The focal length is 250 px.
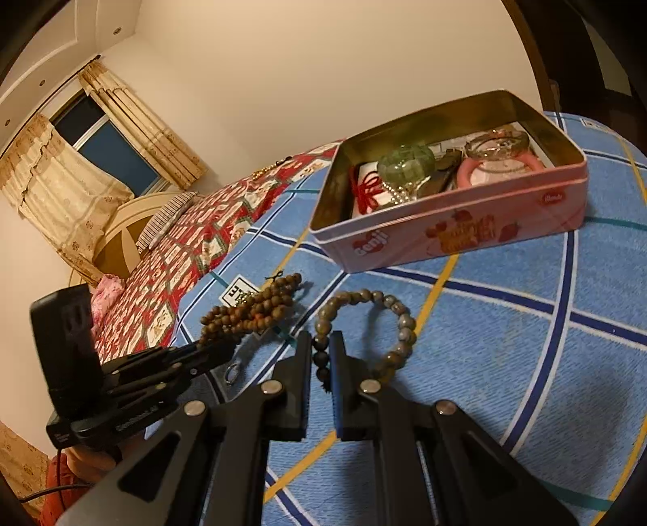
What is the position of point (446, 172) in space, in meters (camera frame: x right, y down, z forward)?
(0.106, -0.084, 0.168)

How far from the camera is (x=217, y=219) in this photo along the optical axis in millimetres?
568

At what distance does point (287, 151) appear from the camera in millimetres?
1702

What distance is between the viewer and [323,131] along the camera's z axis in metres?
1.40

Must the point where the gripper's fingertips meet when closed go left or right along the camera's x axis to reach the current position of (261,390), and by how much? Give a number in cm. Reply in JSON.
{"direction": "left", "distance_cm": 1.9}

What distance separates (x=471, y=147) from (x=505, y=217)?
110 mm

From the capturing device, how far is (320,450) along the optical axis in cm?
11.0

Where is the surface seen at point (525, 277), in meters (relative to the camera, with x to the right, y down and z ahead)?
(0.115, 0.001, 0.100)

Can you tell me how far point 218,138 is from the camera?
6.104 ft

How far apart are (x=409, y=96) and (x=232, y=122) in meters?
1.40

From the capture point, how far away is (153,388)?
11.6cm

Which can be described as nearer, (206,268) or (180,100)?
(206,268)

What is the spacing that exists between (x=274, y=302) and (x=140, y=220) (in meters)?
2.13

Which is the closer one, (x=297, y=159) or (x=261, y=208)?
(x=261, y=208)

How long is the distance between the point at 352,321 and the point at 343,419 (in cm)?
9.6

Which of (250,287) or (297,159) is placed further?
(297,159)

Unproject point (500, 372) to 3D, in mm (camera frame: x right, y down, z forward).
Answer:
(84, 44, 84)

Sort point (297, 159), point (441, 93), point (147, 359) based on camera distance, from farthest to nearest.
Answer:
point (441, 93), point (297, 159), point (147, 359)

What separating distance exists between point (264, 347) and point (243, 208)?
32.3 centimetres

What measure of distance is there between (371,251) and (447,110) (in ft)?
0.57

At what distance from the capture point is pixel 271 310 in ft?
0.55

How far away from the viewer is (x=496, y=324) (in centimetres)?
9.9

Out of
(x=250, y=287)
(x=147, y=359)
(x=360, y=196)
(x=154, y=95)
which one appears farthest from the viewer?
(x=154, y=95)

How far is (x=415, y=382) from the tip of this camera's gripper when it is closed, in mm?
55

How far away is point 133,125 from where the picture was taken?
4.576 feet

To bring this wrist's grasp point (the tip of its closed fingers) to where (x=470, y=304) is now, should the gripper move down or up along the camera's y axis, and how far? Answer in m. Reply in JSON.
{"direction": "up", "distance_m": 0.021}

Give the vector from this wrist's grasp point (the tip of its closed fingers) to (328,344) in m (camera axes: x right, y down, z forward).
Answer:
(0.005, -0.005, -0.019)
